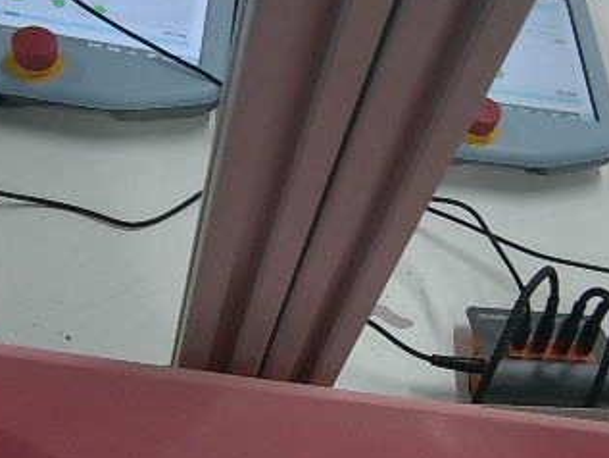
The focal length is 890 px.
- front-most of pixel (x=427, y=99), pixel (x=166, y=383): pixel (x=427, y=99)
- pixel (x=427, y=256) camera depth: 62 centimetres
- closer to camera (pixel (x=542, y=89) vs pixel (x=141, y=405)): pixel (x=141, y=405)
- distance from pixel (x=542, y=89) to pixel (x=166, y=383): 49 centimetres
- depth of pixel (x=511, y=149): 65 centimetres
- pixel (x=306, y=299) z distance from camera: 29 centimetres
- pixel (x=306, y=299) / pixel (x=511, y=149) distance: 40 centimetres
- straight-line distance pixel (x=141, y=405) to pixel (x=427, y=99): 15 centimetres
